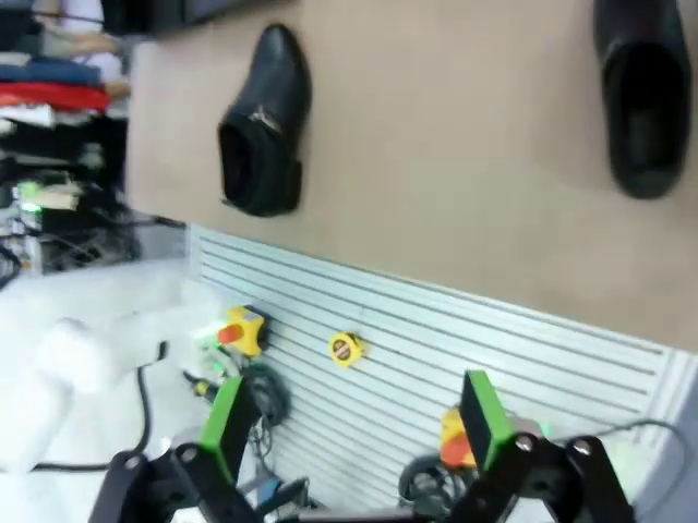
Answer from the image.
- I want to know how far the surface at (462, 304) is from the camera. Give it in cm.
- 56.9 cm.
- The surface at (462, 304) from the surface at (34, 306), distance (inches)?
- I'd say 66.4 in.
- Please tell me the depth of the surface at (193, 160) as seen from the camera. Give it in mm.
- 661 mm, roughly.
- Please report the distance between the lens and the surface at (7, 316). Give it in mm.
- Roughly 1197 mm from the viewpoint.
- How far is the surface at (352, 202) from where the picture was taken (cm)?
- It's about 48.8 cm away.
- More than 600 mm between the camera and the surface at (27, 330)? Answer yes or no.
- Yes.
